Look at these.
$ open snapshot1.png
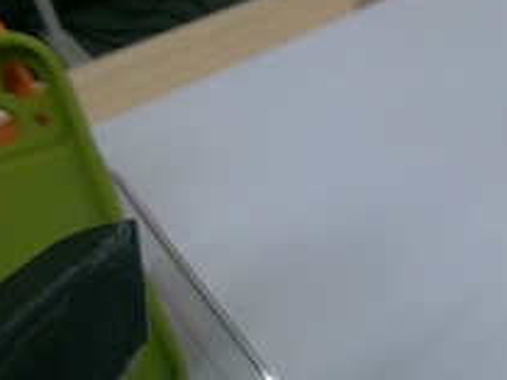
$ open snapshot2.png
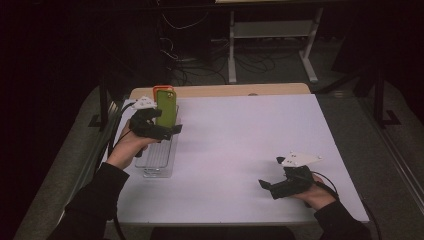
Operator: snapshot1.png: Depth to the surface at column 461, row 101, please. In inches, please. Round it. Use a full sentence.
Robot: The distance between the camera and the surface at column 461, row 101 comes out to 14 in.
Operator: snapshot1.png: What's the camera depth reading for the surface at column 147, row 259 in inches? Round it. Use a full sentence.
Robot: The surface at column 147, row 259 appears at a camera distance of 11 in.
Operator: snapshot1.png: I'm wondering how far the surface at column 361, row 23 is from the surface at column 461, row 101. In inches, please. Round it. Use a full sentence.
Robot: Measured in 3D, the distance from the surface at column 461, row 101 to the surface at column 361, row 23 is 5 in.
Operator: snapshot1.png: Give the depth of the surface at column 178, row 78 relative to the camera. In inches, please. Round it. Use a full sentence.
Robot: Looking through the camera, the surface at column 178, row 78 is about 17 in away.
